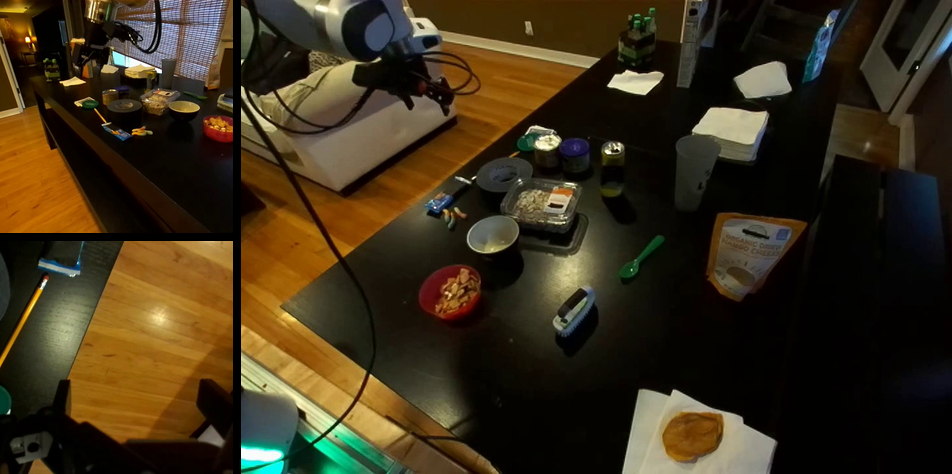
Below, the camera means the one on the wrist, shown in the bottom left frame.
In terms of distance to the camera, between the pencil seen at (20, 327) and point (109, 291) the larger belongs to point (109, 291).
The blue packet seen at (59, 267) lies at a distance from the pencil seen at (20, 327) of about 10cm.
The depth of the blue packet seen at (59, 267) is 28cm.
The picture puts point (199, 326) at a depth of 135cm.
The distance between the camera and point (121, 339) comes out to 128cm.
